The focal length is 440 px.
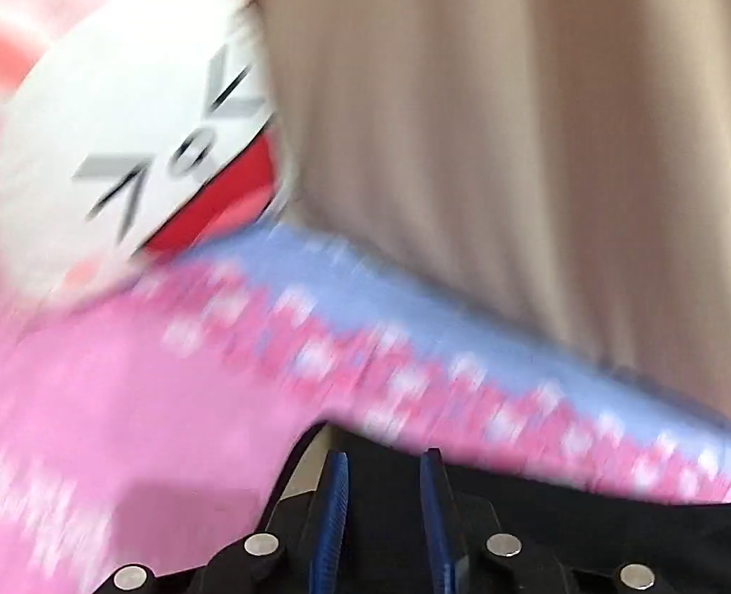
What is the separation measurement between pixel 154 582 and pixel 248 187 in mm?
436

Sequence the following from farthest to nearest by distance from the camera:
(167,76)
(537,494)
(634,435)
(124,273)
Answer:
(634,435) > (124,273) > (167,76) > (537,494)

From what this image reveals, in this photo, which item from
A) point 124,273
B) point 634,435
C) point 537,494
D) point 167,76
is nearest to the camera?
point 537,494

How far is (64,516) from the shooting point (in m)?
0.20

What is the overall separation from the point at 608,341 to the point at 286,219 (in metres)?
0.44

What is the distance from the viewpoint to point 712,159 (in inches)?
11.27

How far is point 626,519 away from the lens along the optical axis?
0.26 meters

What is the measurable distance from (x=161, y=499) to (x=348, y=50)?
42.3 centimetres

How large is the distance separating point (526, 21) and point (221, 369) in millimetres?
399

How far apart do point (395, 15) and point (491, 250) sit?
0.27 metres

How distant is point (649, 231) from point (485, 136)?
0.594 ft

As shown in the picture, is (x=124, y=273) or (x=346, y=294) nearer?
(x=124, y=273)

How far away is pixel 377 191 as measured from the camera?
0.48 meters

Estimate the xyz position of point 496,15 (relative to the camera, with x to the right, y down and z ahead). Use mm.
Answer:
(110, -253, 320)

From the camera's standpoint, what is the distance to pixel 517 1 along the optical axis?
1.004 feet

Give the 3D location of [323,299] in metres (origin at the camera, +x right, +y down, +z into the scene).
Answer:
(-0.045, 0.003, 0.479)

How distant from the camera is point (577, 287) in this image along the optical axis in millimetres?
450

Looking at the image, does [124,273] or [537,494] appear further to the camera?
[124,273]

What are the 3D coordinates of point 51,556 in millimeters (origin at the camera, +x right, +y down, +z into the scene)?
(-192, 146, 179)

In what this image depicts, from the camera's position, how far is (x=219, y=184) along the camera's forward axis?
41.7cm

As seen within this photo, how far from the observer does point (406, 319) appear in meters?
0.50

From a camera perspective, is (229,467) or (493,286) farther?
(493,286)

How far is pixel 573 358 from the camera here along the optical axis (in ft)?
1.73
